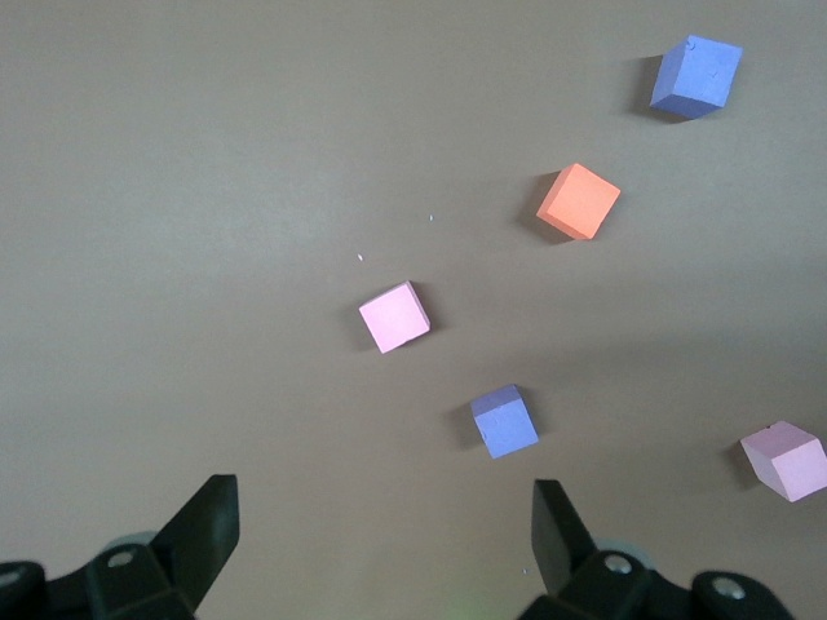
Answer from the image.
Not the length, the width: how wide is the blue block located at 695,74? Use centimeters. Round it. 8
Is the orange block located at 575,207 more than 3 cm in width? Yes.
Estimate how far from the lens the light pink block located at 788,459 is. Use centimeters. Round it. 59
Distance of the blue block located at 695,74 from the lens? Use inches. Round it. 21
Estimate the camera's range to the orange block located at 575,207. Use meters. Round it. 0.56
